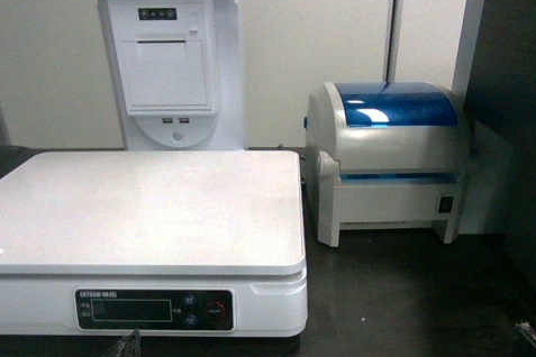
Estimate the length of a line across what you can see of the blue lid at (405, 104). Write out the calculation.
Real span: about 11.9 cm
Edges: (343, 104), (451, 104)
Span in pixels = 451 - 343 = 108 px
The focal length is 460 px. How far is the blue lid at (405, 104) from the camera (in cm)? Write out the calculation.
Depth = focal length * real span / span in pixels = 460 * 11.9 / 108 = 50.7 cm
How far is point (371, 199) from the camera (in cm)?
52.4
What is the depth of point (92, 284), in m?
0.370
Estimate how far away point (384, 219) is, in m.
0.542
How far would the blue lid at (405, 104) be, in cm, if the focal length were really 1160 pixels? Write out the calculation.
Depth = focal length * real span / span in pixels = 1160 * 11.9 / 108 = 127.8 cm
